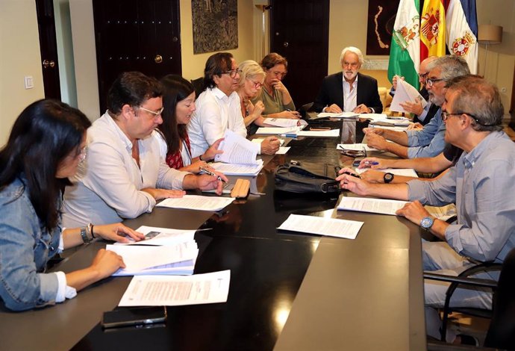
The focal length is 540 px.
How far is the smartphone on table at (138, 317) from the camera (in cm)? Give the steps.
Edge pixels: (102, 319), (167, 313)
Physical size ≈ 17.3 cm
Apparent size = √((167 - 102)² + (319 - 313)²) = 65 px
Distance from the camera = focal length × physical size / apparent size = 540 × 17.3 / 65 = 143.7 cm
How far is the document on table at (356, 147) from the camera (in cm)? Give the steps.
Edge pixels: (336, 148), (374, 148)
Physical size ≈ 26.7 cm
Apparent size = 374 - 336 = 38 px
Distance from the camera = focal length × physical size / apparent size = 540 × 26.7 / 38 = 379.4 cm
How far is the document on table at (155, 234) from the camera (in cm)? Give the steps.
Edge pixels: (115, 243), (196, 230)
Physical size ≈ 30.2 cm
Apparent size = √((196 - 115)² + (243 - 230)²) = 82 px
Distance from the camera = focal length × physical size / apparent size = 540 × 30.2 / 82 = 198.9 cm
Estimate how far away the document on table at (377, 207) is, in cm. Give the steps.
Edge pixels: (339, 202), (401, 207)
Physical size ≈ 28.2 cm
Apparent size = √((401 - 339)² + (207 - 202)²) = 62 px
Distance from the camera = focal length × physical size / apparent size = 540 × 28.2 / 62 = 245.6 cm
